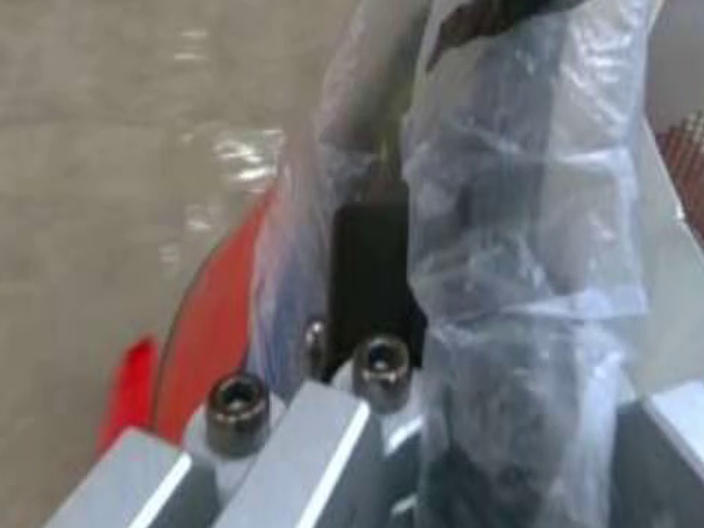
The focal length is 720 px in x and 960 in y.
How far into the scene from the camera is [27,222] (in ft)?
1.542

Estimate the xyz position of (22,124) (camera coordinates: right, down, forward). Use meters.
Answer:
(-0.223, -0.071, 0.490)

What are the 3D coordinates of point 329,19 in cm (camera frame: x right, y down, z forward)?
(-1.9, -15.3, 59.4)

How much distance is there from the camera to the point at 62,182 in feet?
1.590

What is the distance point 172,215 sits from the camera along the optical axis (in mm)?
499

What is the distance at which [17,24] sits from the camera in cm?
51.3

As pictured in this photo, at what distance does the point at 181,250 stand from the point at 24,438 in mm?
128

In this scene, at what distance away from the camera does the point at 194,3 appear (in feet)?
1.841

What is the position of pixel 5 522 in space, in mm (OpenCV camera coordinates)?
(-192, 107, 414)

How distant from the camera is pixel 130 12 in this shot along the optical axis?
543mm

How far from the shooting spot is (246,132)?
0.536 metres

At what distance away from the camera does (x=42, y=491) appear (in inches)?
16.70

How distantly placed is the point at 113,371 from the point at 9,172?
0.124 meters

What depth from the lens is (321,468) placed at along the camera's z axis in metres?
0.082
